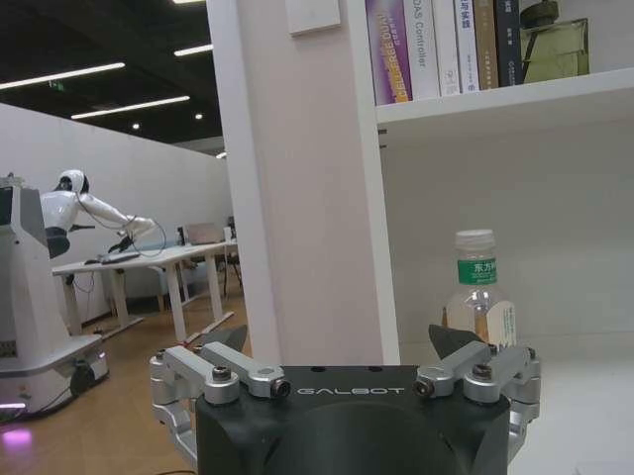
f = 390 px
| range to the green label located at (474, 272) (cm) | 41.9 |
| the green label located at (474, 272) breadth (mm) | 26 |
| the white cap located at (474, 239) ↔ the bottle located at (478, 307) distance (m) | 0.072 |
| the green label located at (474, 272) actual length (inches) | 1.5 |
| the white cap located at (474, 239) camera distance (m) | 0.418 |
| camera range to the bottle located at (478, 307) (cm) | 41.4 |
